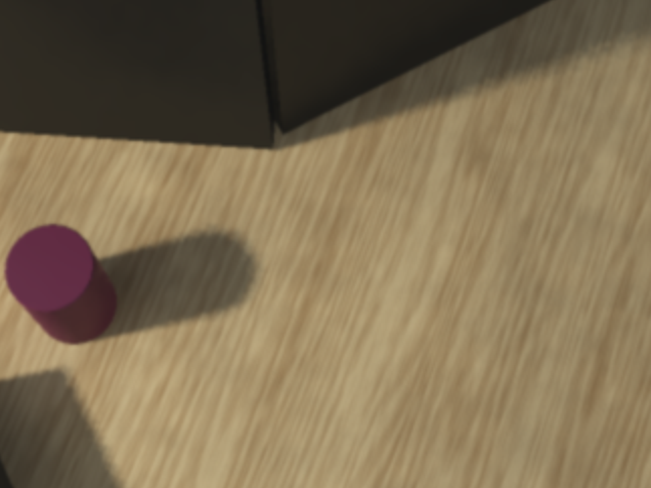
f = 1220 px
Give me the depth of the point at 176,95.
57.2 centimetres
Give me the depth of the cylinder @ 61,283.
54.2 centimetres
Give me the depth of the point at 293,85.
58.6 centimetres
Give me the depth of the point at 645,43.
64.9 centimetres
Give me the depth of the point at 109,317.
59.6 centimetres
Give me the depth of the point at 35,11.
50.0 centimetres
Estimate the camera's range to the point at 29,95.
58.4 centimetres
